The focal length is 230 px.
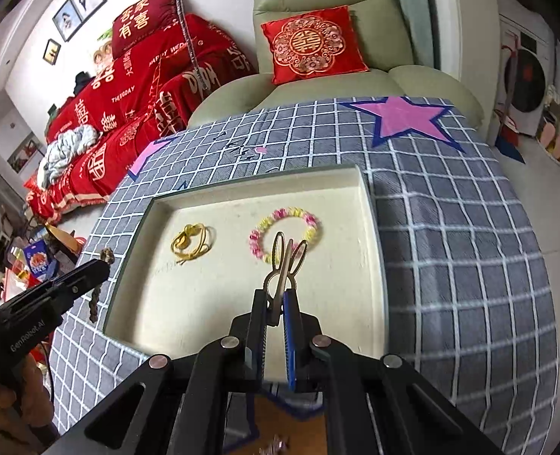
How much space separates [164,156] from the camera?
468 mm

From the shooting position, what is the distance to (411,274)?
0.615 feet

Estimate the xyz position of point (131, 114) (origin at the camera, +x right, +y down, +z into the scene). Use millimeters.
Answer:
(-1108, -876, 1341)

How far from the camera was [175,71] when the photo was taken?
0.830 m

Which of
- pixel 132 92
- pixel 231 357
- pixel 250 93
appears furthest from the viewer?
pixel 132 92

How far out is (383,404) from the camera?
0.156 feet

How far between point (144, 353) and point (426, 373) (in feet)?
0.920

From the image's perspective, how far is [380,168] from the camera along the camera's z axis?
0.271m

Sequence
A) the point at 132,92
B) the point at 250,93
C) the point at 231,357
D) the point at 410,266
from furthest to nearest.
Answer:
1. the point at 132,92
2. the point at 250,93
3. the point at 410,266
4. the point at 231,357

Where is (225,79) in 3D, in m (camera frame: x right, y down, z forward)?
(-0.301, -0.851, 1.108)

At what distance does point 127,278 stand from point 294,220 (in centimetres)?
22.3

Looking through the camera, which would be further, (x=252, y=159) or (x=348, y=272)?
(x=252, y=159)

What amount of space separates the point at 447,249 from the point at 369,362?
18.9 cm

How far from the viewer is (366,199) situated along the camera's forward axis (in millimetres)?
218

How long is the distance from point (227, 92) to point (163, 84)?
330 millimetres

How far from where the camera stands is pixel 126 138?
40.20 inches

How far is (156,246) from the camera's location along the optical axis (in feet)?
0.957

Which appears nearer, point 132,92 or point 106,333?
point 106,333

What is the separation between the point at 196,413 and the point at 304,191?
0.257 m

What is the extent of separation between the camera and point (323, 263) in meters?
0.217

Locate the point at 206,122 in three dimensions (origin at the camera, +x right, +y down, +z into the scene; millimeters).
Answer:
(-238, -347, 685)

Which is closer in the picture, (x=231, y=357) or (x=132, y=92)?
(x=231, y=357)

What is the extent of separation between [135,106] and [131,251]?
1.649 m
